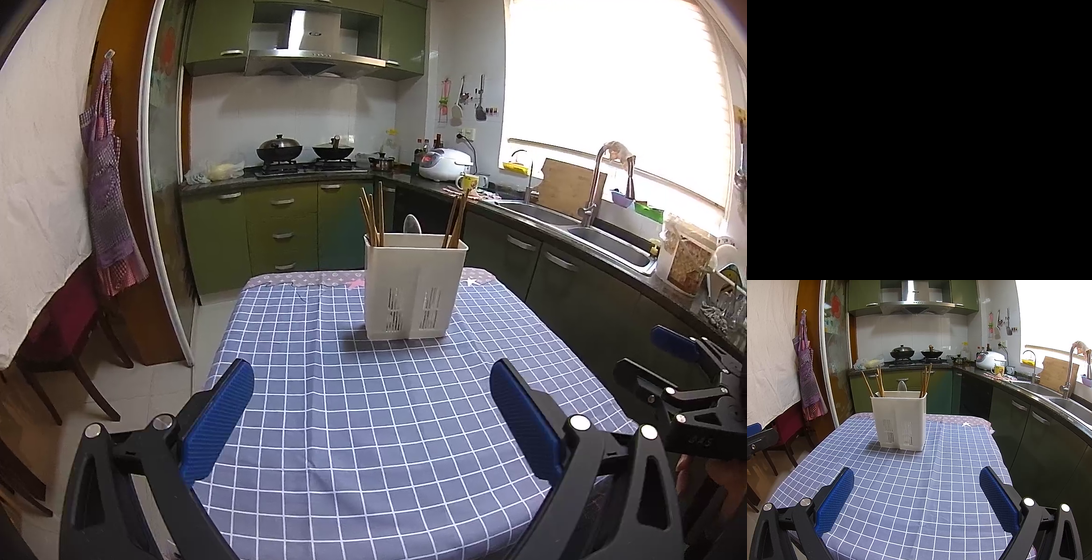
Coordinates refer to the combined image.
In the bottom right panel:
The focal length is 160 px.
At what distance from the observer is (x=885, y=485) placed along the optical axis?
0.319m

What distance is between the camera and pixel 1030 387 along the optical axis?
3.135 feet

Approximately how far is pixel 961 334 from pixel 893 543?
8.507ft

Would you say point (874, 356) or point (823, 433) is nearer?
point (823, 433)

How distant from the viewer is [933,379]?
1858 mm

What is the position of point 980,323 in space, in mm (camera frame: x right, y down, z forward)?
(846, -1332, 1716)

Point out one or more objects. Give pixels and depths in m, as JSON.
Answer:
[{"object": "purple checked apron", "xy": [808, 387], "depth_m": 1.084}]

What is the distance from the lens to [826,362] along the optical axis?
107.6 cm

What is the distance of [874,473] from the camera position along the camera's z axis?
35.3cm

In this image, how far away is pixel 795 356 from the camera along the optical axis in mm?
975

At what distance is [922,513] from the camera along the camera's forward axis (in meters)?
0.253

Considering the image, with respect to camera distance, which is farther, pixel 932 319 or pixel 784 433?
pixel 932 319

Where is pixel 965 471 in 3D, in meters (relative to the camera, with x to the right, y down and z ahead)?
(0.112, 0.125, 0.354)

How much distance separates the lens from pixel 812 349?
1.013m

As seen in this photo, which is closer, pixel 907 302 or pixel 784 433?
pixel 784 433

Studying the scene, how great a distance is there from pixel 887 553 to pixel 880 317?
248.1 cm

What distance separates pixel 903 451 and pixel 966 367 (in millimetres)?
1481

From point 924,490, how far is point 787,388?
132.2 centimetres
